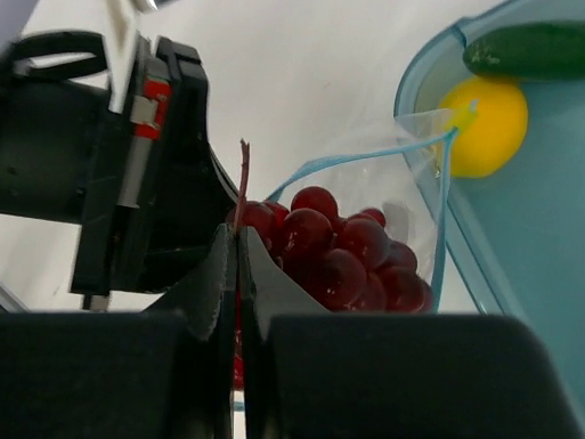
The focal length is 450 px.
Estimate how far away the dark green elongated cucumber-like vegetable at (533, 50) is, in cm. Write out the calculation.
Real size: about 4.0 cm
Edges: (533, 23), (533, 80)
Size in pixels = 80 - 23 = 57 px
Depth = focal length * real size / size in pixels = 450 * 4.0 / 57 = 31.6 cm
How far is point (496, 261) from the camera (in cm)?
36.6
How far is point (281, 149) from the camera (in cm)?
45.9
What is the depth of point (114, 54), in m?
0.135
